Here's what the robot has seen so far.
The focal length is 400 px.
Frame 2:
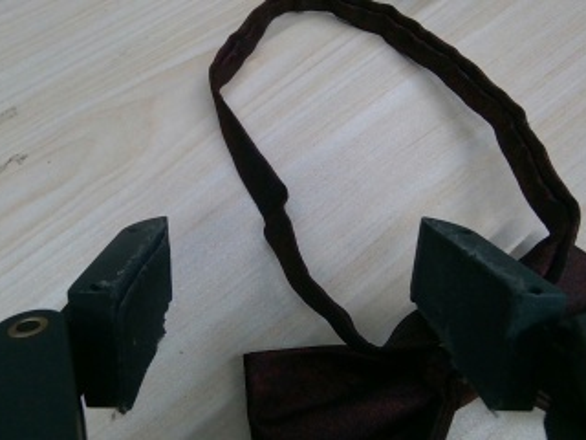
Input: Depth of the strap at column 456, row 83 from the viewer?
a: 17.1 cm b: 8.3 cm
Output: a
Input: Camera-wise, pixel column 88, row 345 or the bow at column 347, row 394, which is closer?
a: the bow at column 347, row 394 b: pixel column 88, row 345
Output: b
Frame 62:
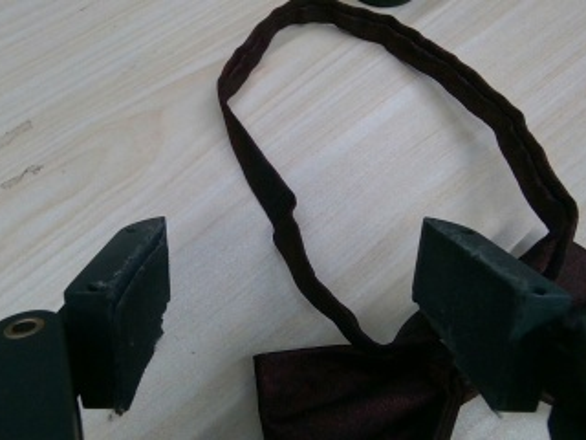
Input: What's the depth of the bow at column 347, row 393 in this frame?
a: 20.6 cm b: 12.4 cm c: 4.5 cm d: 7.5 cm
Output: b
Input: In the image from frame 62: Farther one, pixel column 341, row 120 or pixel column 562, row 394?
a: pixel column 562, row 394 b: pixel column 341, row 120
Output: b
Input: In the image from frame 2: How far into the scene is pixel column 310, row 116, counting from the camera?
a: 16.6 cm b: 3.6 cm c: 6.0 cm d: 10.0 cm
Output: a
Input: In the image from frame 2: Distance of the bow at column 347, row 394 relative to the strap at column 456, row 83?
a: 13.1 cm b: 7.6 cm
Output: a
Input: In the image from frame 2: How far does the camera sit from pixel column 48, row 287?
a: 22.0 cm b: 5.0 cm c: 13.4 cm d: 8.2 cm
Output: c
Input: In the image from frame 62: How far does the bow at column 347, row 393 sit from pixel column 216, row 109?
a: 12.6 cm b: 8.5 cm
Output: a
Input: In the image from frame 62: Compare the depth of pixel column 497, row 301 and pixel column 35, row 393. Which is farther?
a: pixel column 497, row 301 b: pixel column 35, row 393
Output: a
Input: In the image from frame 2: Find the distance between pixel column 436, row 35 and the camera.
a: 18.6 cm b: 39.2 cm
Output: a
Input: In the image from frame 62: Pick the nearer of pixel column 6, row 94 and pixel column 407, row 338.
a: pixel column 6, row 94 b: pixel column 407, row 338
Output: b
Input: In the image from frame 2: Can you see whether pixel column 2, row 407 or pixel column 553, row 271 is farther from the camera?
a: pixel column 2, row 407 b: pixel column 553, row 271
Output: b
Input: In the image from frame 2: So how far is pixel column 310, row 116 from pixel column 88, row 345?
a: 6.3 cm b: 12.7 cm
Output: b
